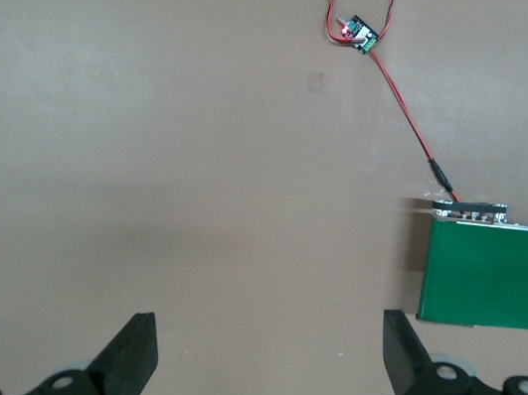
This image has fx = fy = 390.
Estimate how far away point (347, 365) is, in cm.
62.9
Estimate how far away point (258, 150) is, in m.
0.587
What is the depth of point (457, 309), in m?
0.550
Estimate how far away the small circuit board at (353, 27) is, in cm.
58.0
